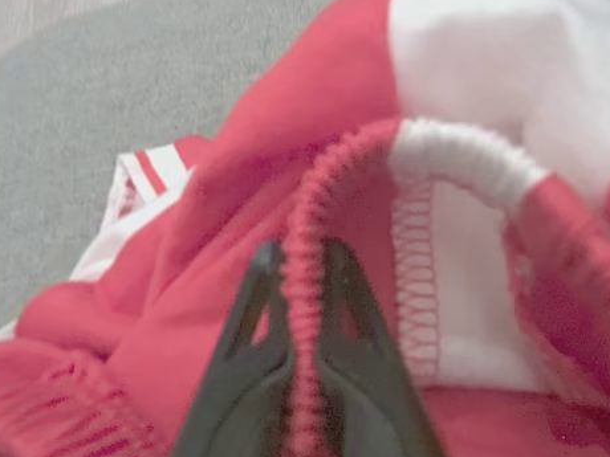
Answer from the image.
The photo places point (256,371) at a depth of 3.0 inches.
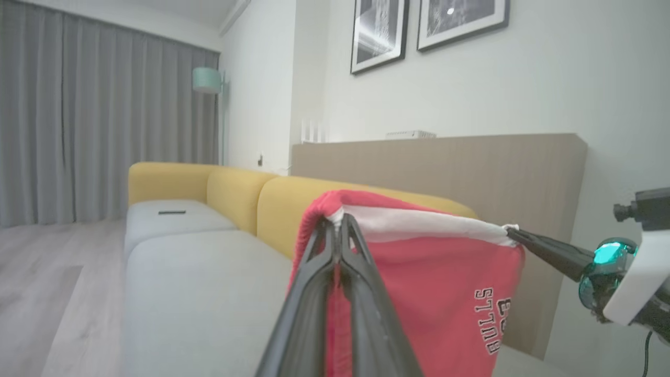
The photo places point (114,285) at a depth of 55.6 inches.
